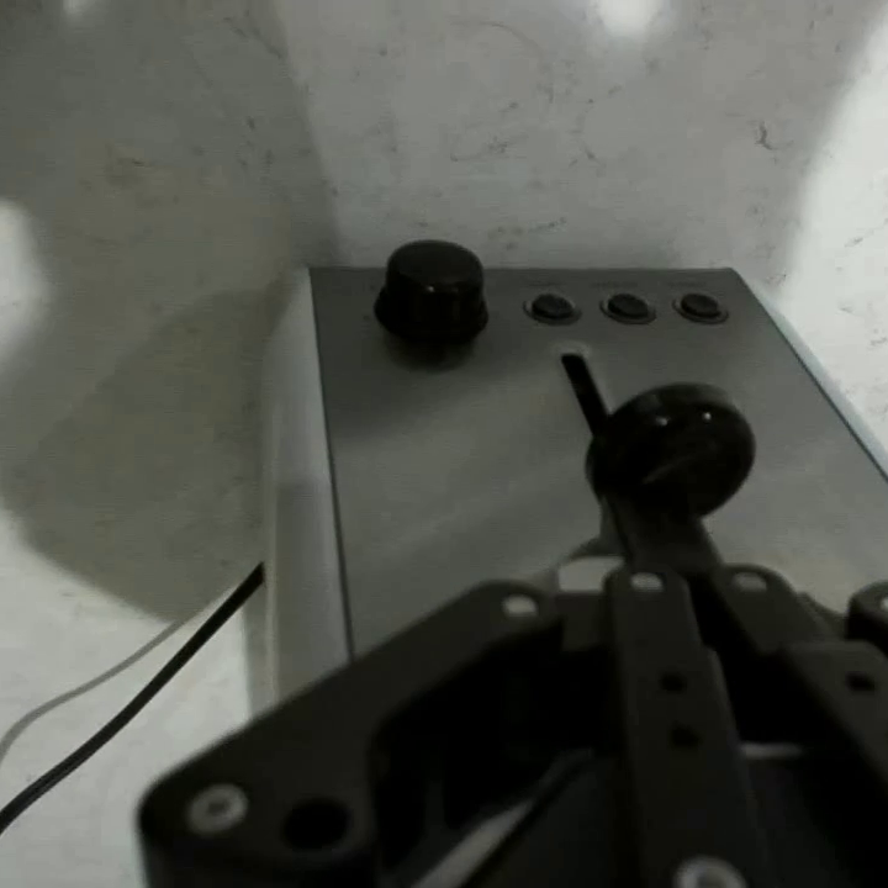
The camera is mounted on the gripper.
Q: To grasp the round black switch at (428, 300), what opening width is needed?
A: about 0.026 meters
